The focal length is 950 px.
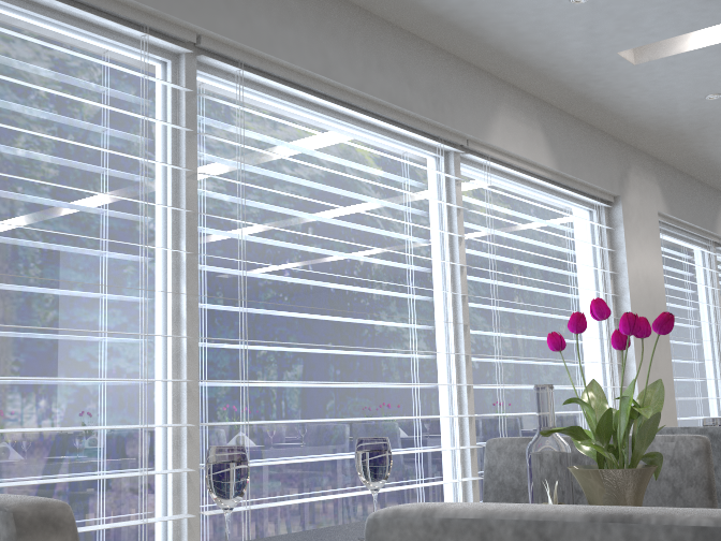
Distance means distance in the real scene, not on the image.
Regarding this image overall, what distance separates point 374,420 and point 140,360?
1341mm

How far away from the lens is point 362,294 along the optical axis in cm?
401

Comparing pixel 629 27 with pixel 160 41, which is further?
pixel 629 27

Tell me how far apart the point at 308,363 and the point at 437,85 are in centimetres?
151

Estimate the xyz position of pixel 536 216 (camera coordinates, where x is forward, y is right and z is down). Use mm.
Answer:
(5420, 998, -308)

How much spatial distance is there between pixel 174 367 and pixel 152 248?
0.40 m

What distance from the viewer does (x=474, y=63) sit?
4.69m

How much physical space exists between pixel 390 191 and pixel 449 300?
2.04 ft

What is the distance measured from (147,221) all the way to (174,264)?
0.23 metres

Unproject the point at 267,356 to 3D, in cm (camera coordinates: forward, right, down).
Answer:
(350, -34, 32)

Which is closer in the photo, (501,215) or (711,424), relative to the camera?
(711,424)

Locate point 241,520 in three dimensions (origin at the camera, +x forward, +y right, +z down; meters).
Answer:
(3.30, -0.41, 0.86)

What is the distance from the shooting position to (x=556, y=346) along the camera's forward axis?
1038 millimetres

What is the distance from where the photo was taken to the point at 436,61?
441cm

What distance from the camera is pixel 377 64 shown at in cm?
401

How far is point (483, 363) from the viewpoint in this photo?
4.74 m

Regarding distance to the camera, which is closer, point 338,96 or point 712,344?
point 338,96

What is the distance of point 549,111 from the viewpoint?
534cm

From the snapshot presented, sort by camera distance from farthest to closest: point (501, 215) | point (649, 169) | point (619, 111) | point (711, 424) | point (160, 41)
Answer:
1. point (649, 169)
2. point (619, 111)
3. point (501, 215)
4. point (160, 41)
5. point (711, 424)

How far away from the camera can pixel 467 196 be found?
4815mm

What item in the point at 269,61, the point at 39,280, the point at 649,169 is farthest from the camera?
the point at 649,169

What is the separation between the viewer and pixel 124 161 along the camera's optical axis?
306 cm

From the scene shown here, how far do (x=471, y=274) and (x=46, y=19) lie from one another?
255 cm
